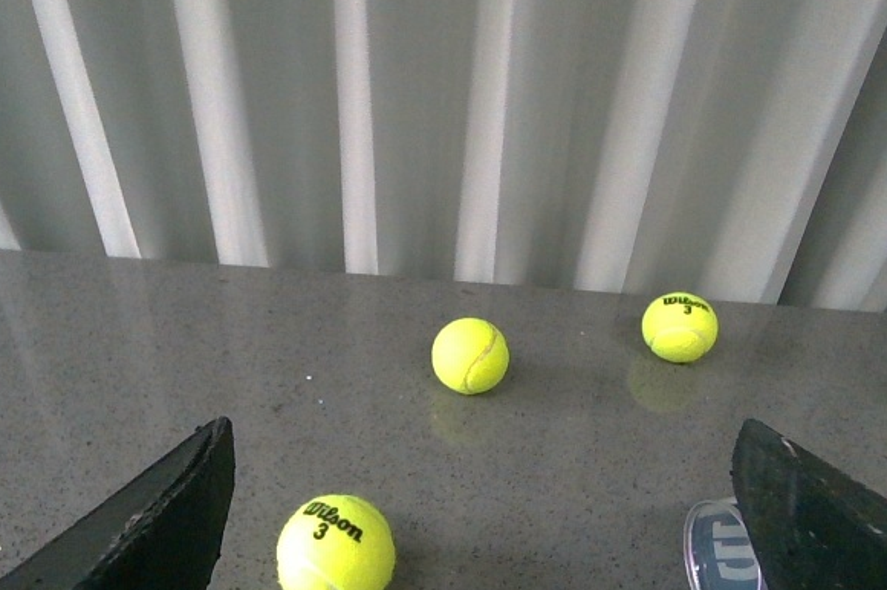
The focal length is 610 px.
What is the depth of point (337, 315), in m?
0.644
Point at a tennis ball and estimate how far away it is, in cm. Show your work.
Location: (337, 555)
Opposite edges: (277, 557), (395, 557)
Size in pixels = 395 − 277 = 118 px
True size ≈ 6.6 cm
Distance = focal length × true size / size in pixels = 610 × 6.6 / 118 = 34.1 cm
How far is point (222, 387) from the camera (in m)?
0.532
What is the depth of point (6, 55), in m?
0.641
